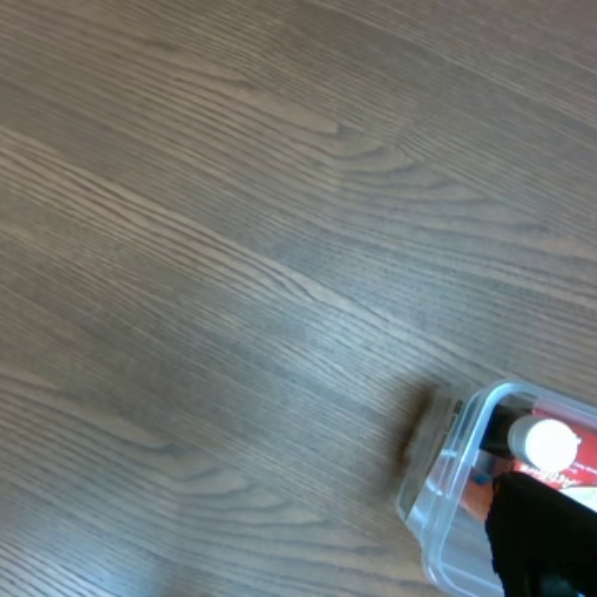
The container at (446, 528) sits 10.8 inches from the gripper's fingertips.
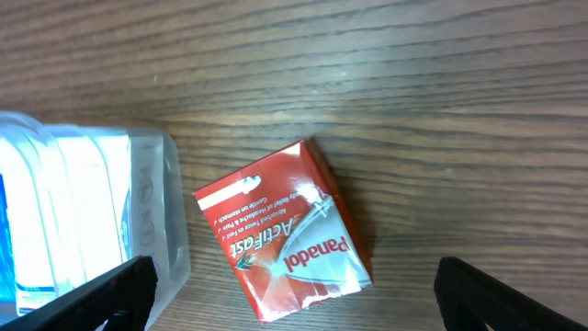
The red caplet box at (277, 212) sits 2.5 inches from the gripper's fingertips.
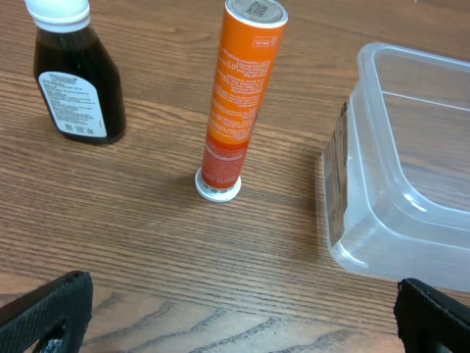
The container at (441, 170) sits 11.0 inches from the gripper's fingertips.
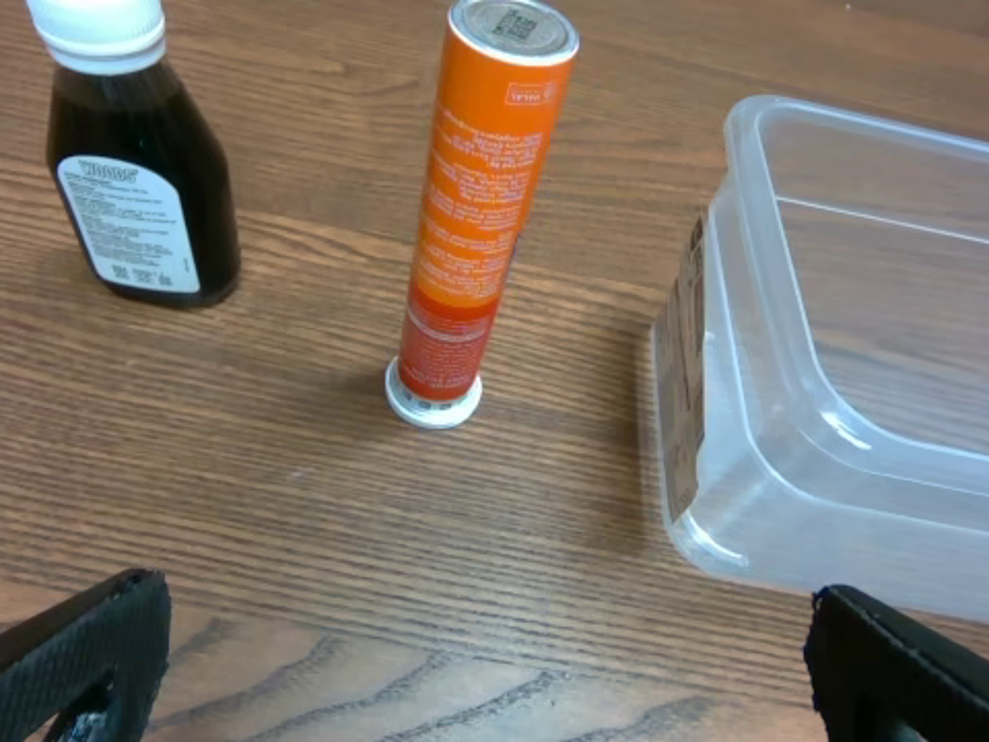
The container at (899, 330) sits 11.6 inches from the gripper's fingertips.
